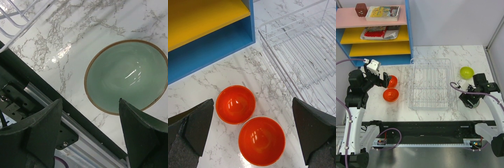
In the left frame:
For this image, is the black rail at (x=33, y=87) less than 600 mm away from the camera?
Yep.
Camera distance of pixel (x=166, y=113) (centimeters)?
Maybe 29.4 cm.
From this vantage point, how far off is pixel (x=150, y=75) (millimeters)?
Pixel (x=150, y=75) sits about 210 mm away.
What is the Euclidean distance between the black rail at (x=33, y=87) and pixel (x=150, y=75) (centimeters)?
I'd say 22.0 cm.
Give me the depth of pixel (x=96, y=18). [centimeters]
Around 20.8 cm.
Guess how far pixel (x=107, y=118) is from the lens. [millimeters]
Depth: 306 mm.
